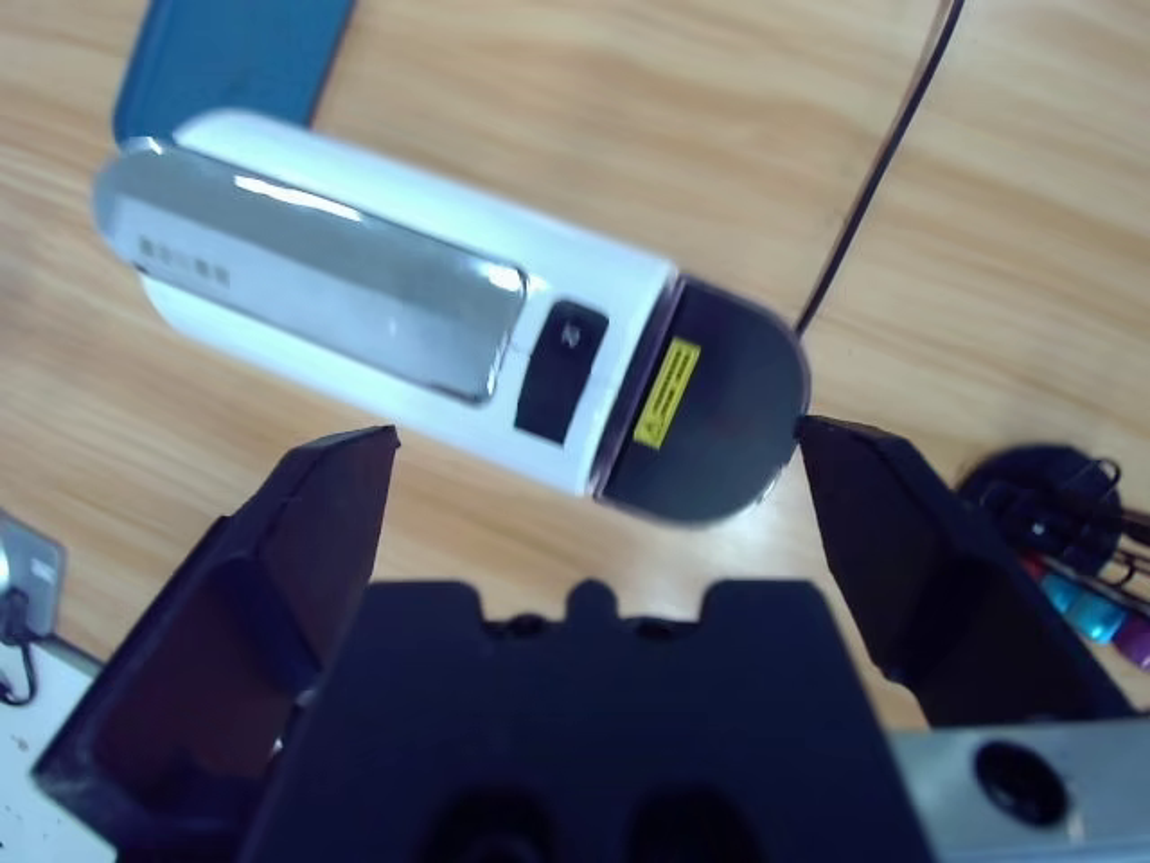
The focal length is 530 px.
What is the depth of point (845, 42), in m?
0.345
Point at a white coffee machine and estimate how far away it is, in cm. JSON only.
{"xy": [389, 299], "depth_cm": 18.2}
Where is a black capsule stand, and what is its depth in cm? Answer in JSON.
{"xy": [1062, 513], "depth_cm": 34.5}
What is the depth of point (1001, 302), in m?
0.351
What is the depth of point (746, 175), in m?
0.365
